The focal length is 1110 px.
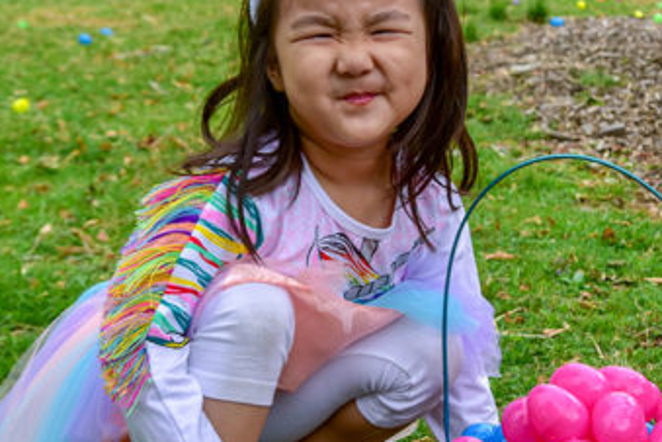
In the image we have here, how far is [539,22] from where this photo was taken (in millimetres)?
7552

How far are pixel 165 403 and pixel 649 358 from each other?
5.25 feet

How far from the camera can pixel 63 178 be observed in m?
5.14

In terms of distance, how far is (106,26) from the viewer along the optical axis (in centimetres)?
871

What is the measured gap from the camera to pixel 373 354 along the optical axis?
2.31 meters

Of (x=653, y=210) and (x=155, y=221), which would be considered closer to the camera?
(x=155, y=221)

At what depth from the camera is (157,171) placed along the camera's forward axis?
5.06 meters

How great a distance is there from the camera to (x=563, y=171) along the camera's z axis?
4.78 meters

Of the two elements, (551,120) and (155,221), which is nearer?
(155,221)

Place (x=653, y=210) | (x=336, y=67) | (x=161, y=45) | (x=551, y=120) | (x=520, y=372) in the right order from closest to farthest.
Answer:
1. (x=336, y=67)
2. (x=520, y=372)
3. (x=653, y=210)
4. (x=551, y=120)
5. (x=161, y=45)

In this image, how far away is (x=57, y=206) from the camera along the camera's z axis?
4767mm

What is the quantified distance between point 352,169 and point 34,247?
90.7 inches

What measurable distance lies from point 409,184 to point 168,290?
1.92ft

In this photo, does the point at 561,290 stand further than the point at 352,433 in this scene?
Yes

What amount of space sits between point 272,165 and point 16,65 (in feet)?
17.7

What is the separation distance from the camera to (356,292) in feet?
7.88

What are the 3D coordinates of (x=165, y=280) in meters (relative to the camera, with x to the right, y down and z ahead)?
(-0.31, 0.11, 2.15)

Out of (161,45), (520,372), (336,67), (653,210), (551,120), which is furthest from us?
(161,45)

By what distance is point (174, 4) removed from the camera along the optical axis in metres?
9.59

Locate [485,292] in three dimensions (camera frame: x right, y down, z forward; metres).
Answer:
(0.51, 0.24, 3.66)

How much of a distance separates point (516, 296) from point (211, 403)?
1.69 m

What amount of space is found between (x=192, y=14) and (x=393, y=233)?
23.0ft

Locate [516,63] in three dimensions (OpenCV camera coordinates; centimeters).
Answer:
(109, -92, 641)
